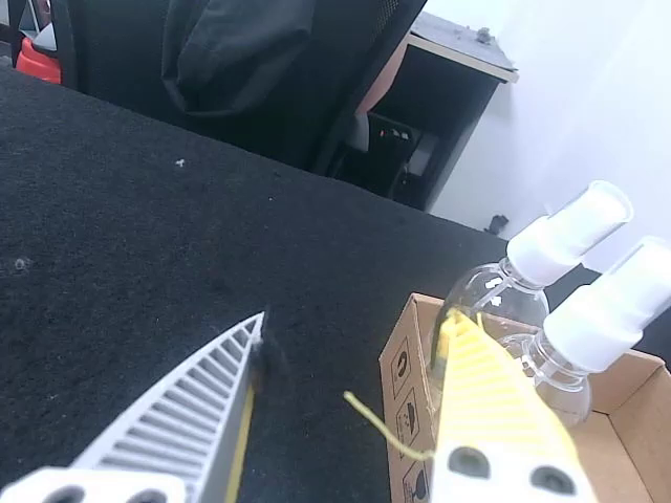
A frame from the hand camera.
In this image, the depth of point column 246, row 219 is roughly 14.4 inches.
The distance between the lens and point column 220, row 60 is 21.5 inches.
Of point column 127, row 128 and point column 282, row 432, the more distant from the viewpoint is point column 127, row 128.
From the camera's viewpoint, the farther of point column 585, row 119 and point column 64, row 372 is point column 585, row 119.
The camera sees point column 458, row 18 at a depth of 83.5 inches.
